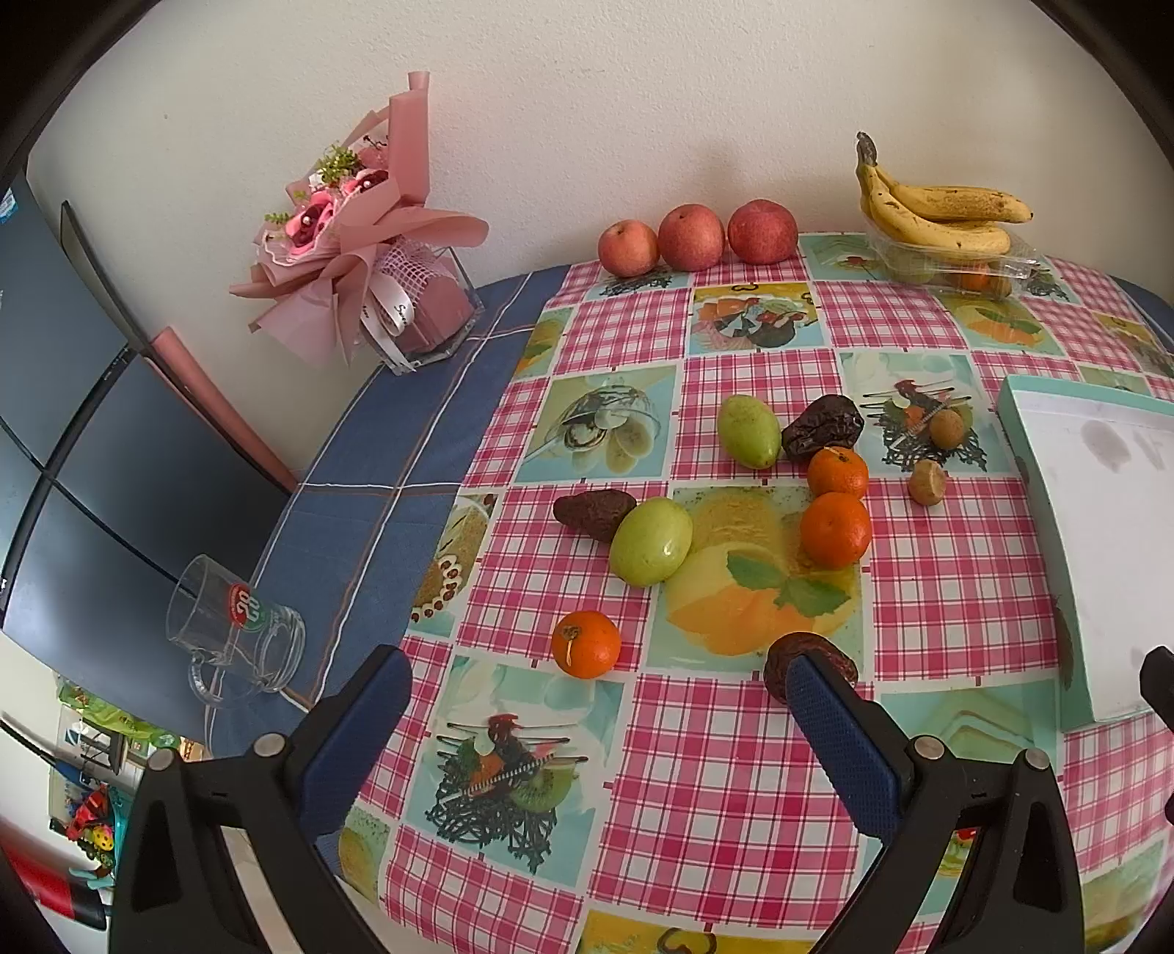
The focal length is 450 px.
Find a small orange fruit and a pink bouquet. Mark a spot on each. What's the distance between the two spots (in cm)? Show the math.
Small orange fruit: at (585, 643), depth ≈ 21.6 cm
Pink bouquet: at (348, 266), depth ≈ 33.9 cm
Offset in the image plane ≈ 38.3 cm
Depth offset = 33.9 − 21.6 = 12.3 cm
Total distance = √(offset in the image plane² + depth offset²) = √(38.3² + 12.3²) = 40.2 cm
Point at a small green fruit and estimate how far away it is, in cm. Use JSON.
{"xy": [748, 425], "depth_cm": 25.2}
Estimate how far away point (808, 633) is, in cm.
18.7
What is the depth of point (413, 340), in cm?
48.6
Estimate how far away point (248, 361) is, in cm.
92.4
